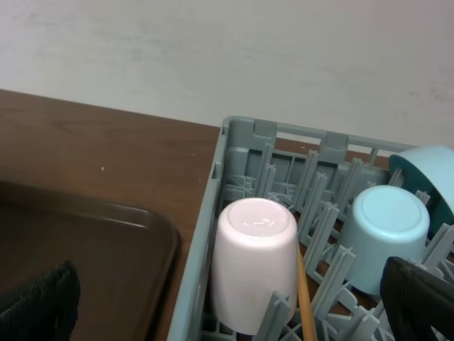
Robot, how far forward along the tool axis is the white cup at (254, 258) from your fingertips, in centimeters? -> 8.6 cm
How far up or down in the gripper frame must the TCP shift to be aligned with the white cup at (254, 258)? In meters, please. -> 0.062 m down
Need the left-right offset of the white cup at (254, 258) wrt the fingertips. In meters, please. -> 0.020 m right
